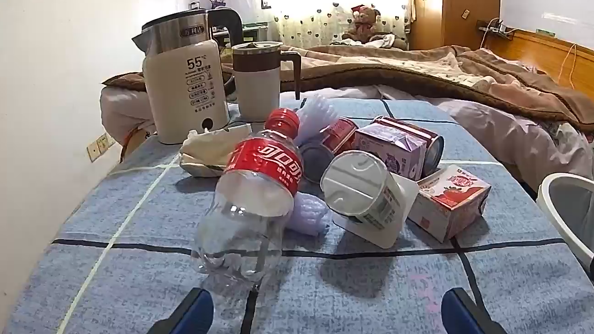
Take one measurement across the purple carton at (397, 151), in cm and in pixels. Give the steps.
Real size ≈ 7.6 cm
Endpoints: (355, 136), (423, 161)
Size in pixels = √((423 − 355)² + (161 − 136)²) = 72 px
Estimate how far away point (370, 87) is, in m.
0.726
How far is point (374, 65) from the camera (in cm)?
71.4
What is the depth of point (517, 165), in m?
0.752
